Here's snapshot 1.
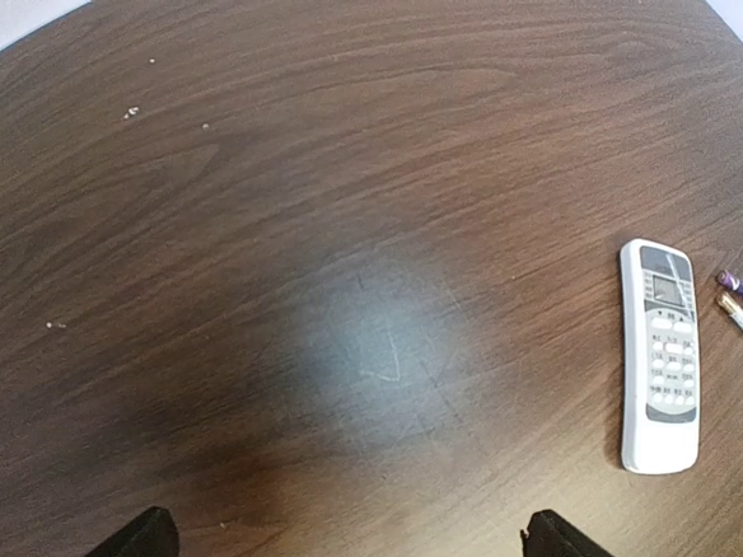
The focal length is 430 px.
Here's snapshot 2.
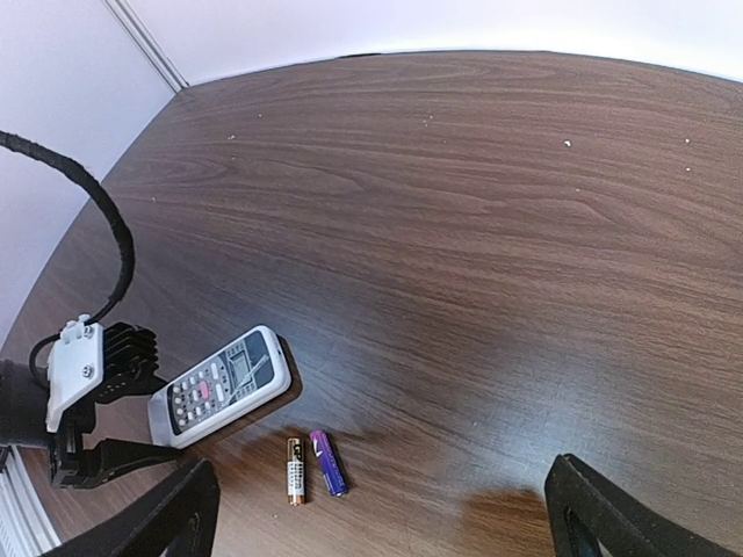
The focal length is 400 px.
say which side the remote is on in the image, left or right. left
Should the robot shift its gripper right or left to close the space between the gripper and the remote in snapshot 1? right
